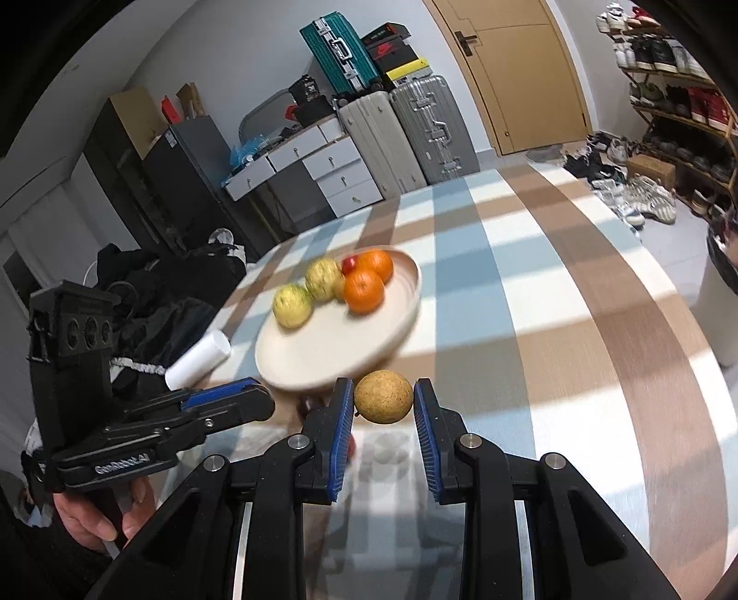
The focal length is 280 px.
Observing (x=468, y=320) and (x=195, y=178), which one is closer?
(x=468, y=320)

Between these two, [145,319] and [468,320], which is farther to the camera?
[145,319]

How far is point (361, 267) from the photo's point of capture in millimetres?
321

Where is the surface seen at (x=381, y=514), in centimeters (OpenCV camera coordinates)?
(0.0, 12.8, 15.3)

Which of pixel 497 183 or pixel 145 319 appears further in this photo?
pixel 145 319

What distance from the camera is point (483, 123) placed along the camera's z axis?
72.75 inches

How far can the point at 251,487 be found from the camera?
0.063m

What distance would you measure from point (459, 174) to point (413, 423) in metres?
1.868

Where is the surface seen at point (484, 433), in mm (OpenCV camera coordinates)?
(67, 75, 166)

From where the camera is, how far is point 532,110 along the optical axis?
66.89 inches

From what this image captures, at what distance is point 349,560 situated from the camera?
0.436 feet

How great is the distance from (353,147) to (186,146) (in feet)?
4.591

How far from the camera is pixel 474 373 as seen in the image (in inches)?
7.99

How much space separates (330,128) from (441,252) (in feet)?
5.632

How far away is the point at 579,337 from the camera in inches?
6.99

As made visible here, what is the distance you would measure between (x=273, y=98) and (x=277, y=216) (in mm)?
1123

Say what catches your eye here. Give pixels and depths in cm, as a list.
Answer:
- white roll [199, 358]: 37.1 cm
- brown round fruit [384, 398]: 12.4 cm
- plate [332, 342]: 30.1 cm

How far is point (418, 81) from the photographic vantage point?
127.2 centimetres
